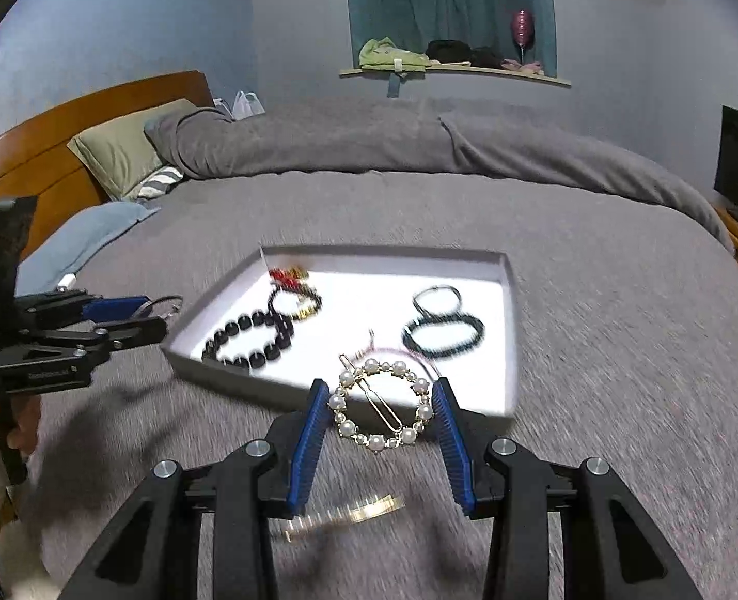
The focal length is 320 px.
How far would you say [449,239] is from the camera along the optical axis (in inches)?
16.12

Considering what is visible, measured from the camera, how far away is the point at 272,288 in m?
0.363

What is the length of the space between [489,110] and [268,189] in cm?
89.0

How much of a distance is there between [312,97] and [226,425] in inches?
96.24

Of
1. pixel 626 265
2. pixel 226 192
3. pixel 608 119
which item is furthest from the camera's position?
pixel 608 119

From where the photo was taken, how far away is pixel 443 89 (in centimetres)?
179.9

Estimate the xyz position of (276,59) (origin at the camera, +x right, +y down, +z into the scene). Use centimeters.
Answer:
(-71.9, -184.8, 184.4)

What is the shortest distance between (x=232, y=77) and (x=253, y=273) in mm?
2125

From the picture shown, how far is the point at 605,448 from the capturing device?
149 mm

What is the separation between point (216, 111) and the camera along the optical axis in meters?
1.132

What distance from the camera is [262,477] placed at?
66 millimetres

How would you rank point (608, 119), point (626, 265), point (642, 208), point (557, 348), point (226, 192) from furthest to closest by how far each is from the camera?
point (608, 119)
point (226, 192)
point (642, 208)
point (626, 265)
point (557, 348)

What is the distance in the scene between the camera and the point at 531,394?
0.200 meters

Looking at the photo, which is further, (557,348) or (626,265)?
(626,265)

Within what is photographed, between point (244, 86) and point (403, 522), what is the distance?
251.9cm

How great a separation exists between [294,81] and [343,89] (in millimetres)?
401

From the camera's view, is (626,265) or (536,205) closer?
(626,265)

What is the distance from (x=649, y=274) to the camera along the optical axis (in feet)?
0.971

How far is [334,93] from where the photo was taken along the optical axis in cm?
197.0

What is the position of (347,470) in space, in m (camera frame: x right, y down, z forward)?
(-0.014, 0.103, 0.173)

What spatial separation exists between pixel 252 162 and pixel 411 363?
85.2 centimetres

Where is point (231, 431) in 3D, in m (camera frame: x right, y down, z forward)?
(-0.101, 0.095, 0.202)

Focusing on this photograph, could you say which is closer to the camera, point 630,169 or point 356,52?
point 630,169
